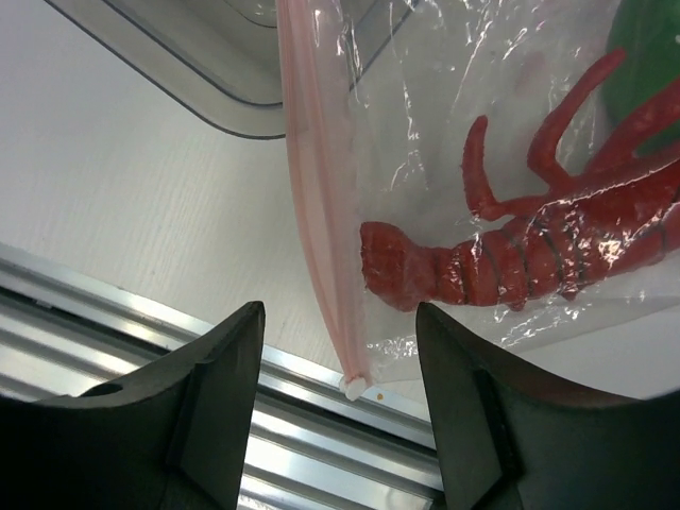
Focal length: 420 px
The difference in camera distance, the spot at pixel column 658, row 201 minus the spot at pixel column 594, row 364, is -10 centimetres.
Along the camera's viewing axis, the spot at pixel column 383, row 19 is 17 centimetres out.
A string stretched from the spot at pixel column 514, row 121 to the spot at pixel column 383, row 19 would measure 13 centimetres.
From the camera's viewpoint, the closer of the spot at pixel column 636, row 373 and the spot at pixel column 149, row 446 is the spot at pixel column 149, row 446.
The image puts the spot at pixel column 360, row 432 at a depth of 29 centimetres.
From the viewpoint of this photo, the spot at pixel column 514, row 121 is 25 centimetres away.
